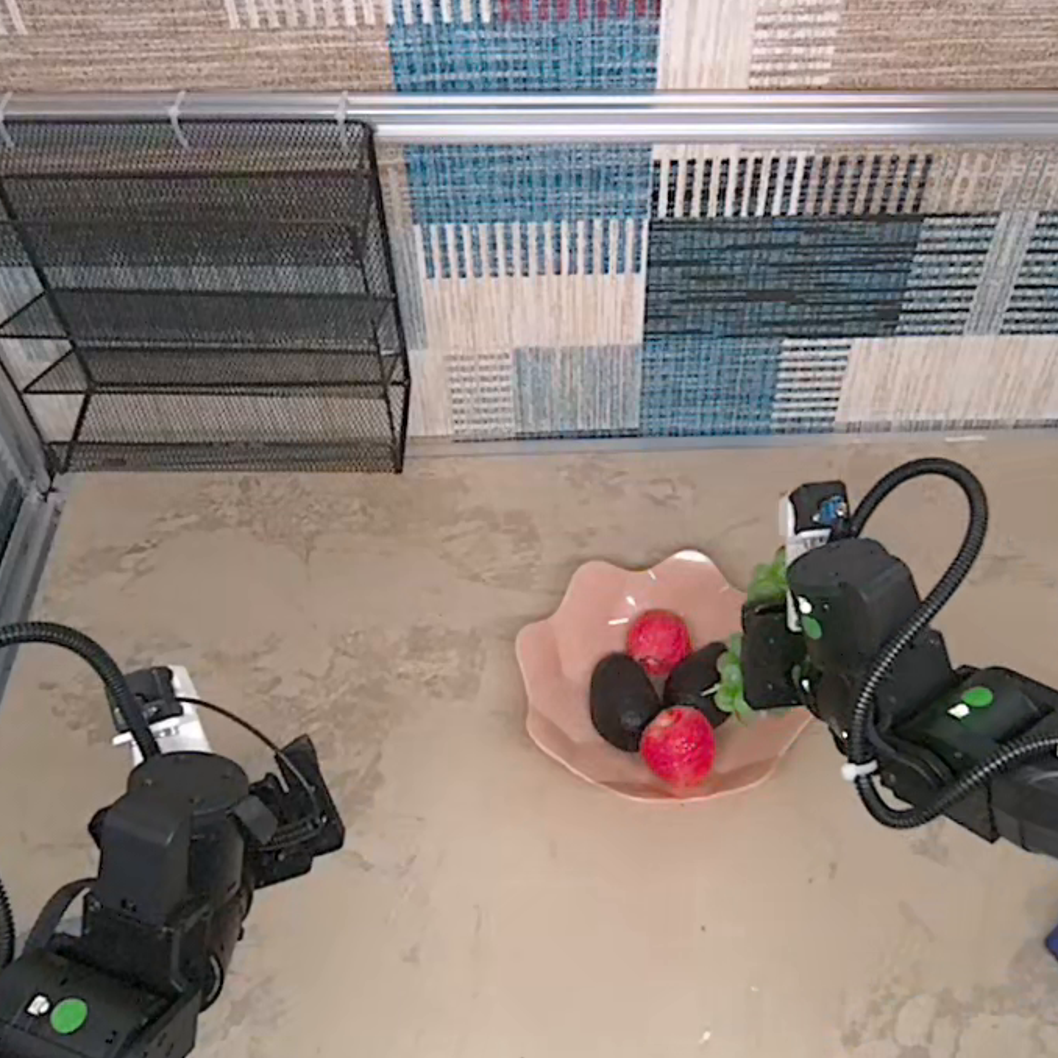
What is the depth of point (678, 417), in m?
1.26
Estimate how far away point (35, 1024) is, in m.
0.52
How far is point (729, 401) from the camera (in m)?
1.24
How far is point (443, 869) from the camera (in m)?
0.94
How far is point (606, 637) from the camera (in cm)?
104.4
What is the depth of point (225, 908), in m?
0.61
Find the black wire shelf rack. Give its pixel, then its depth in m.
(153, 309), 1.141 m
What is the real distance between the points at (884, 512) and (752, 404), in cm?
54.2
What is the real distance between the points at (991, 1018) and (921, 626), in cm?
40.0
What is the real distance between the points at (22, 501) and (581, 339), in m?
0.62
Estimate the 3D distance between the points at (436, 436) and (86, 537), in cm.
36.5
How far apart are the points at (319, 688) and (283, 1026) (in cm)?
29.1
